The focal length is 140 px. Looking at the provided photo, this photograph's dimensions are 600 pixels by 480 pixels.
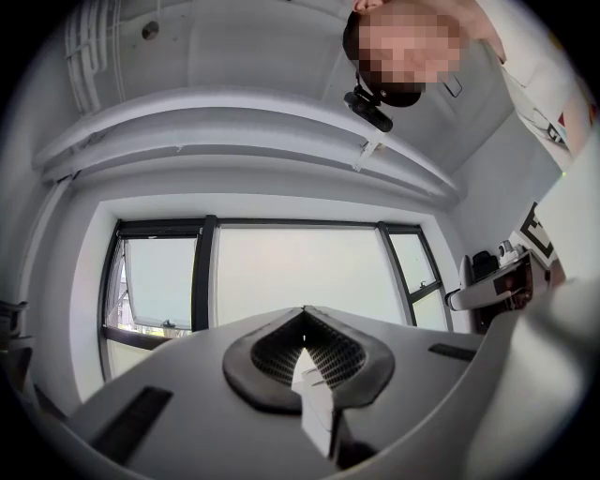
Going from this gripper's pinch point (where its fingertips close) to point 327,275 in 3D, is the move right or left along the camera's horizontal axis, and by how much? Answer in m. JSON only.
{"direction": "right", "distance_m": 0.206}

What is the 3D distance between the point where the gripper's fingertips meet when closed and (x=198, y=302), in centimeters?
92.5

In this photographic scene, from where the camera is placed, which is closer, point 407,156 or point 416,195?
point 407,156

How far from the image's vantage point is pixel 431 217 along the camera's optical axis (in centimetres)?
155.7

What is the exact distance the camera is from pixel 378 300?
1.146m

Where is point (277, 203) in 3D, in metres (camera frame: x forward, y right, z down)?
(0.979, -0.166, -0.249)

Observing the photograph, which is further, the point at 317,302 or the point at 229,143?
the point at 317,302

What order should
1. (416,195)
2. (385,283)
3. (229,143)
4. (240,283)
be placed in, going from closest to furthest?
(229,143) → (240,283) → (385,283) → (416,195)

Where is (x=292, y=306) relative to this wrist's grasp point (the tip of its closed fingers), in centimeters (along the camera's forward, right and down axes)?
(83.3, -6.8, 42.2)

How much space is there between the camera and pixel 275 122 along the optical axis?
68.2 cm

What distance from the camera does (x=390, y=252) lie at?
1.344m

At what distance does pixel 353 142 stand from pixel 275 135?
548 mm

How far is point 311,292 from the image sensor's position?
1.021 m

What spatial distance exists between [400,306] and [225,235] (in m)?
1.735

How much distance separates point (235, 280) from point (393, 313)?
141.5 cm

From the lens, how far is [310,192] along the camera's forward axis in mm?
992

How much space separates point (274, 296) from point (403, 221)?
5.706 ft

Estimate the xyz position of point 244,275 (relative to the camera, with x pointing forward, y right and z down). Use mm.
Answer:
(943, -404, 256)

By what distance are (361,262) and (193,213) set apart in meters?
1.478

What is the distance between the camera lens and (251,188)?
2.828 feet

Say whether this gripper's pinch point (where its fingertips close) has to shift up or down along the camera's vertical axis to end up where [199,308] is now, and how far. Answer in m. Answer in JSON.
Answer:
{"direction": "down", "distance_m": 0.365}

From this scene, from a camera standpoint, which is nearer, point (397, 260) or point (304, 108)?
point (304, 108)

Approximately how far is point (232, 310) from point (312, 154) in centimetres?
117.3

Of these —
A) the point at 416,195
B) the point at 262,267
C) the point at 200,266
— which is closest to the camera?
the point at 200,266

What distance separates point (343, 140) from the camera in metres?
0.830

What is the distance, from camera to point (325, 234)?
1.296 metres

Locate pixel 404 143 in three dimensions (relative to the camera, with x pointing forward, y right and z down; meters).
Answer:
(0.822, 0.790, -0.731)
